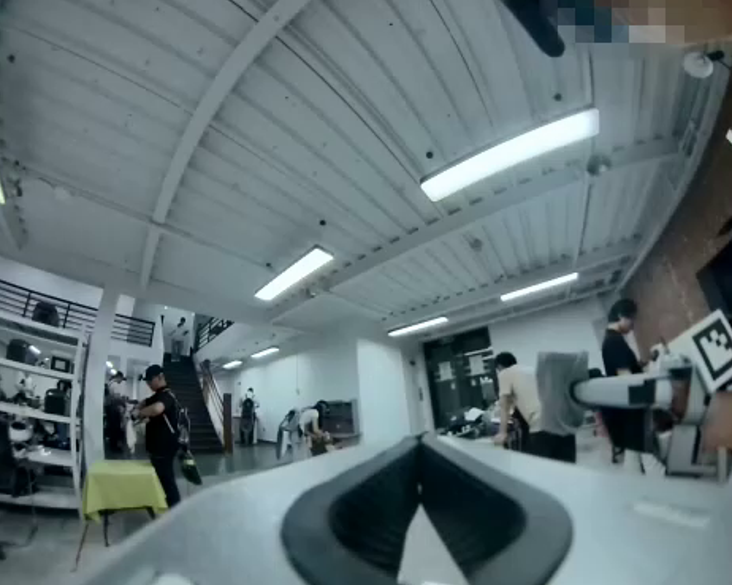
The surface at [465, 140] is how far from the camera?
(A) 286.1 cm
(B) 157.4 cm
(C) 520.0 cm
(B) 157.4 cm
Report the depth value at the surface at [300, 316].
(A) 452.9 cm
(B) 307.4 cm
(A) 452.9 cm
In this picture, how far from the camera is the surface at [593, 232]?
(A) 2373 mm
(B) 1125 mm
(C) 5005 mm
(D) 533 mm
(A) 2373 mm
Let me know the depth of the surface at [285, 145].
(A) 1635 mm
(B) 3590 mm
(A) 1635 mm
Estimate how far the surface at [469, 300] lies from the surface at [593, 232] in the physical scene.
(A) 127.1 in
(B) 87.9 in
(B) 87.9 in
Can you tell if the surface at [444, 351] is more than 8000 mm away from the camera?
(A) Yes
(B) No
(B) No
